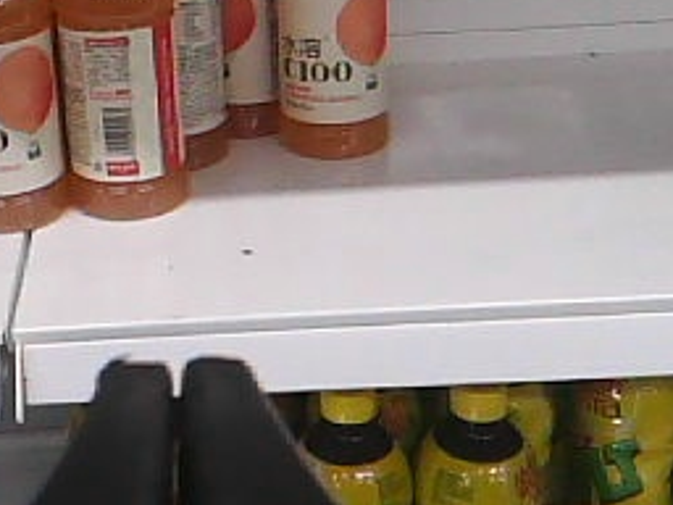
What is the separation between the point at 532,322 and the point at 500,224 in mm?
90

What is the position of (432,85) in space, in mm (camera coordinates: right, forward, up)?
(62, 858, 109)

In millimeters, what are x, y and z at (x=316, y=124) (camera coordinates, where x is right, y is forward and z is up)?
(-11, 745, 73)

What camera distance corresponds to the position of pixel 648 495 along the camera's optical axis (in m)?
0.83

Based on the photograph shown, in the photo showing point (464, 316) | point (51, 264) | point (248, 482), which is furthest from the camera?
point (51, 264)

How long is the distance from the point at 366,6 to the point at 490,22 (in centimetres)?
20.4

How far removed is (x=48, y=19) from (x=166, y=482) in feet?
1.88

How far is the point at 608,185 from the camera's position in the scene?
71.6 cm

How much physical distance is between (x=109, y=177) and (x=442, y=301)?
18.7cm

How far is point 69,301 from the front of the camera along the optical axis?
60.6cm

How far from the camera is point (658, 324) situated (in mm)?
603

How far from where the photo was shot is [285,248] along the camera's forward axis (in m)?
0.65

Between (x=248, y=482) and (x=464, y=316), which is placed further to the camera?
(x=464, y=316)

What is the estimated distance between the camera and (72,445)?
97 millimetres

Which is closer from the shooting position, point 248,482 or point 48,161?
point 248,482

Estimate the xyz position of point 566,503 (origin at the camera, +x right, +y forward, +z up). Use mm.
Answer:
(139, 849, -154)

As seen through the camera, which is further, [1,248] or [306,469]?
[1,248]

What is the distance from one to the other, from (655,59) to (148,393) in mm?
833

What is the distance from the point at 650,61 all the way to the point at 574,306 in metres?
0.34

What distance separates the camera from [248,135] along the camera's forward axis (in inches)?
30.68

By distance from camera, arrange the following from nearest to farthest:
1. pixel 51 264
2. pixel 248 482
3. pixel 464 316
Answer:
pixel 248 482 < pixel 464 316 < pixel 51 264

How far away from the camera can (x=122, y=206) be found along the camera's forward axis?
26.58 inches

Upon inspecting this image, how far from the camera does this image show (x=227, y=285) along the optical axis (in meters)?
0.62
